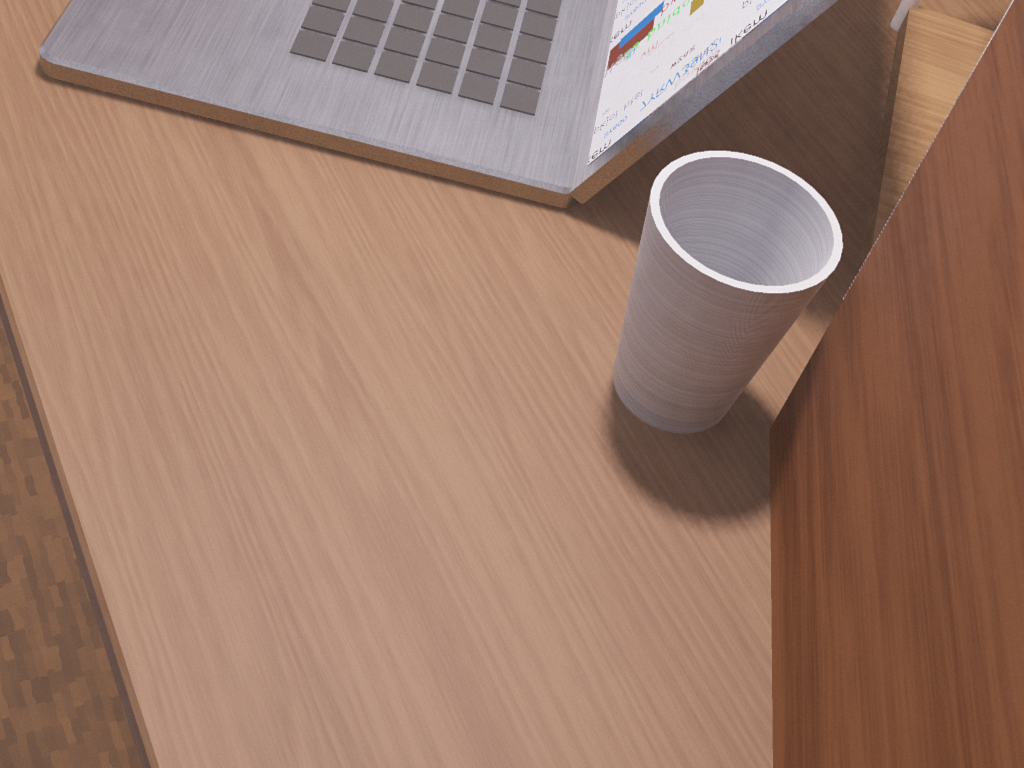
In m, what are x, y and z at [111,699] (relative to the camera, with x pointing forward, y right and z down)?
(1.308, -0.396, 0.312)

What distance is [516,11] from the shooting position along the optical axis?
630 mm

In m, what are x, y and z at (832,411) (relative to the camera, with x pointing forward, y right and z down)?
(0.441, 0.107, 0.009)

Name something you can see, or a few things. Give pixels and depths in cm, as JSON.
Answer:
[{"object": "cup", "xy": [706, 313], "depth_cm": 44.1}]

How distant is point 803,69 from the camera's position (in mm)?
667

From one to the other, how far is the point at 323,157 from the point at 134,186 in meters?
0.08

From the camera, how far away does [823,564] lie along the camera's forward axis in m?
0.42

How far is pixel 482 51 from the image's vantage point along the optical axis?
60.6cm

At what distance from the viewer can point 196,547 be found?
43.4cm

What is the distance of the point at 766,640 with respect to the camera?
0.45m

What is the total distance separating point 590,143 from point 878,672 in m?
0.29

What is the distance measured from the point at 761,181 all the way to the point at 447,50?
0.19 meters

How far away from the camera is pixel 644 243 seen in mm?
453

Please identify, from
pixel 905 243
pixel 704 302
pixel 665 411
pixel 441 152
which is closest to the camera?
pixel 905 243

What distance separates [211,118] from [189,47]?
0.119ft

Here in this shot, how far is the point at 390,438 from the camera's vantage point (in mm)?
476

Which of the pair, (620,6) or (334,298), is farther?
(620,6)

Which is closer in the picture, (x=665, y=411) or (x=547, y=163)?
(x=665, y=411)
